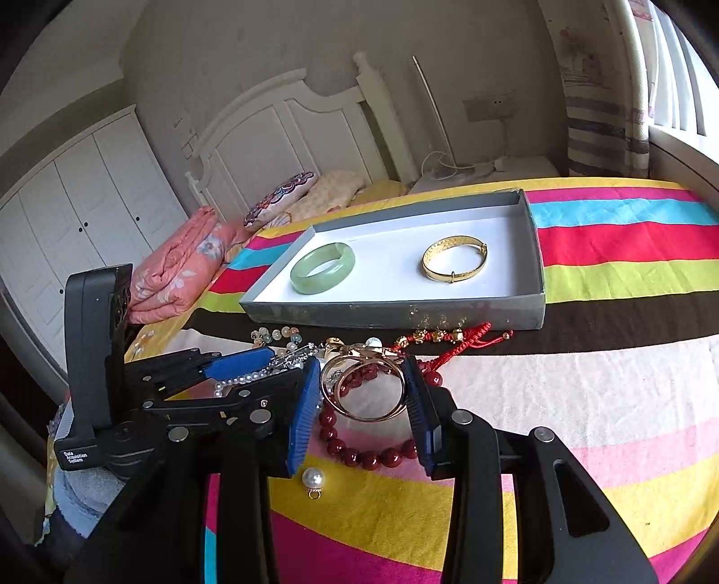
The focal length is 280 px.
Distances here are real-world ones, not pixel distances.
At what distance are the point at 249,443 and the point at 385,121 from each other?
3.626ft

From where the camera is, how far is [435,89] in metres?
0.775

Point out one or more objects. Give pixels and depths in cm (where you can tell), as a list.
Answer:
- rose-gold bangle (364, 387)
- dark red bead bracelet (369, 456)
- grey tray (396, 310): 19.2 cm
- red cord bracelet (469, 341)
- green jade bangle (322, 268)
- folded pink quilt (180, 265): 97.2 cm

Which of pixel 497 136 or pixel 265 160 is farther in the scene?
pixel 265 160

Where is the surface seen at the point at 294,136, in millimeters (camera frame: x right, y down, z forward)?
(-312, -747, 1105)

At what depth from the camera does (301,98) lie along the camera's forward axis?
0.951 metres

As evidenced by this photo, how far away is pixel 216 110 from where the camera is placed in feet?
3.845

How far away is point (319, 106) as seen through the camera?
0.959m

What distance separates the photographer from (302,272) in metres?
0.328

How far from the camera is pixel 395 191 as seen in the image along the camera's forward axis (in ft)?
3.165

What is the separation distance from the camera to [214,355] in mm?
197

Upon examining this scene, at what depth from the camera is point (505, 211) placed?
0.264m

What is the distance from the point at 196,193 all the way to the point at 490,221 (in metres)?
2.023

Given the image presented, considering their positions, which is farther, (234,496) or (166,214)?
(166,214)

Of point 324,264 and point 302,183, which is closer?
point 324,264

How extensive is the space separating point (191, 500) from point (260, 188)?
5.274 feet

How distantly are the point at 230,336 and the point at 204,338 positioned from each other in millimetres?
61

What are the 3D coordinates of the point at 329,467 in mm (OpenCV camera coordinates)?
(-19, 102, 142)
